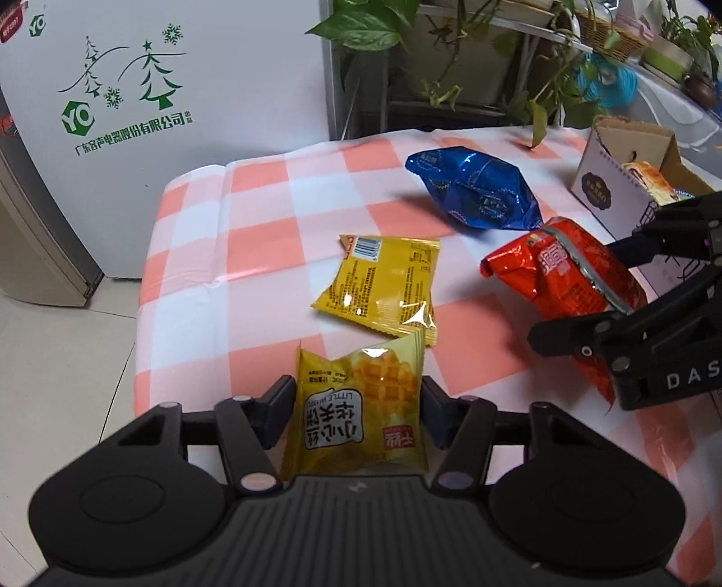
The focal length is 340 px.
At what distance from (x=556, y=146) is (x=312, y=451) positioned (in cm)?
45.8

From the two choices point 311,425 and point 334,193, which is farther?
point 334,193

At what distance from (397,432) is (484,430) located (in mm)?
57

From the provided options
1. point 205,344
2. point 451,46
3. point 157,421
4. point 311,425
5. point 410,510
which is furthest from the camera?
point 451,46

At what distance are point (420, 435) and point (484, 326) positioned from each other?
8.6 cm

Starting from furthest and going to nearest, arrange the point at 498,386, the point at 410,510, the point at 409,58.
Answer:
1. the point at 409,58
2. the point at 498,386
3. the point at 410,510

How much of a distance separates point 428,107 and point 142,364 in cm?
58.9

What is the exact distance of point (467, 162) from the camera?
0.678ft

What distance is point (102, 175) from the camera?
363 mm

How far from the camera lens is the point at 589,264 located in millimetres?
147

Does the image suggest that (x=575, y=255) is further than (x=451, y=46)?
No

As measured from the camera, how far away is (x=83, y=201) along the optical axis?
40.2 cm

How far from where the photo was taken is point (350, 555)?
0.041 meters

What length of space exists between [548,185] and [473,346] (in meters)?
0.222

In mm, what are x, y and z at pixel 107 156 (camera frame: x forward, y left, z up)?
(336, 346, 204)

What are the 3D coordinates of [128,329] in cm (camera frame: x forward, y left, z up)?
(54.1, 44.2, -5.0)

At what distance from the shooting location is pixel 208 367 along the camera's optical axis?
0.177 meters

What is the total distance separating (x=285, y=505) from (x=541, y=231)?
167mm

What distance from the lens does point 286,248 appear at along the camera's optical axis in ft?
0.765

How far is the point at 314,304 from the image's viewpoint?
0.185m

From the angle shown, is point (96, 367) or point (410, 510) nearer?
point (410, 510)

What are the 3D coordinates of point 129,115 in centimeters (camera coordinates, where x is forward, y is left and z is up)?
(29.1, 27.6, 22.8)

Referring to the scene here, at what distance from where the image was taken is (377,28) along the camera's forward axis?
19.9 centimetres
